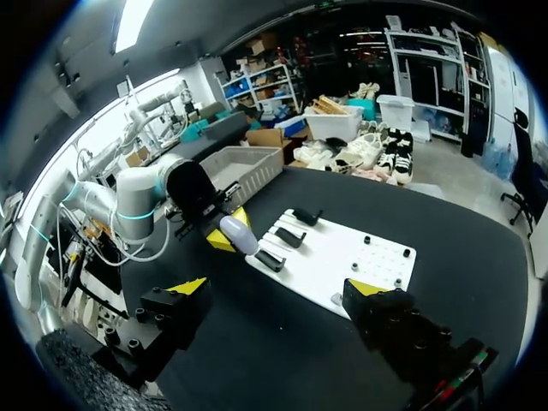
Looking through the camera, point (148, 139) is about 2.39 meters away.
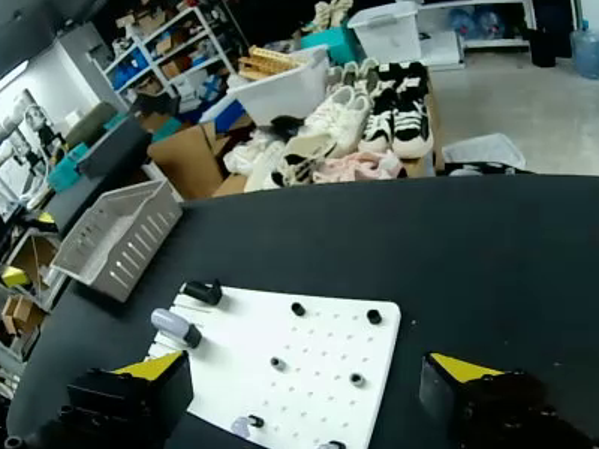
Looking through the camera, point (532, 81) is about 1.70 meters away.
